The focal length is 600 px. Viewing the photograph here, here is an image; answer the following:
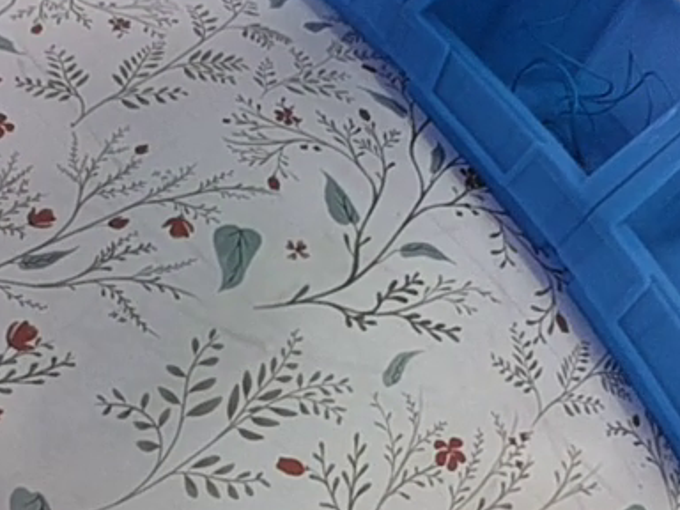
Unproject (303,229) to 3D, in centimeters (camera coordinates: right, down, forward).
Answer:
(-1.6, -1.1, 25.9)

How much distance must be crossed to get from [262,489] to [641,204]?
0.19 metres

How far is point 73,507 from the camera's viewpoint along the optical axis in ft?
0.52

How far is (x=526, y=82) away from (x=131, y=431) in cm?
36.3

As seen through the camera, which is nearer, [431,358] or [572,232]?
[431,358]

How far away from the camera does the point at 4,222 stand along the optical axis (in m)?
0.21

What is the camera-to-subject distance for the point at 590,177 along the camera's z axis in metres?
0.25

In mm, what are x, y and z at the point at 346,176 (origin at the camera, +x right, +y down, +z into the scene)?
(3, -38, 289)

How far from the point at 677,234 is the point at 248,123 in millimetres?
288

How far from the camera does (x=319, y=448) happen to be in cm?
19.9

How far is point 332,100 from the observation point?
32.6cm

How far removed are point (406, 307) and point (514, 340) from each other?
0.05m

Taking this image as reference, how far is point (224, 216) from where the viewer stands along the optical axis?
248 millimetres

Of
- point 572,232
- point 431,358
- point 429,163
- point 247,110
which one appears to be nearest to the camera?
point 431,358

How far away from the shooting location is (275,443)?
19.4cm

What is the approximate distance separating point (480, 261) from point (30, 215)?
202 mm

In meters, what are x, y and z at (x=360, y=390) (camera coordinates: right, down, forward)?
(0.008, 0.050, 0.219)

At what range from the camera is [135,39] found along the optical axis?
0.30m

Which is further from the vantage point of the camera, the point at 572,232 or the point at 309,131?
the point at 309,131

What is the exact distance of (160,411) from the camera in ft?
0.61

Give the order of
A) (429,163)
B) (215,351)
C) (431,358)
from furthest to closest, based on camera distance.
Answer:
(429,163), (431,358), (215,351)

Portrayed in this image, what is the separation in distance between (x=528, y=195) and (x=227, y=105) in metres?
0.15
